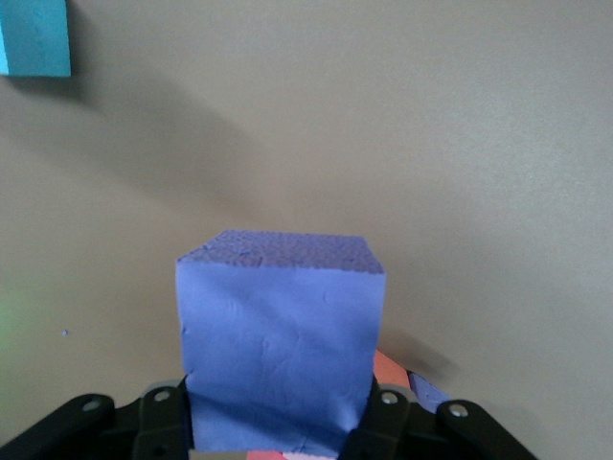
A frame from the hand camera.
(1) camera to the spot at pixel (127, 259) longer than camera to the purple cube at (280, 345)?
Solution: Yep.
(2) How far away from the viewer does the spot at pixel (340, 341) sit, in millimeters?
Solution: About 105 millimeters.
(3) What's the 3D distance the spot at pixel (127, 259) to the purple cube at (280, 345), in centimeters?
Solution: About 28.9 centimeters.
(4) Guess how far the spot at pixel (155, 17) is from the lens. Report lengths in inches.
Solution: About 10.4 inches.
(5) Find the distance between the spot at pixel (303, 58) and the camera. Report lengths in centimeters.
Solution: About 27.0 centimeters.
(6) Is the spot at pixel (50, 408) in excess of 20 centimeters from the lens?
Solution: Yep.
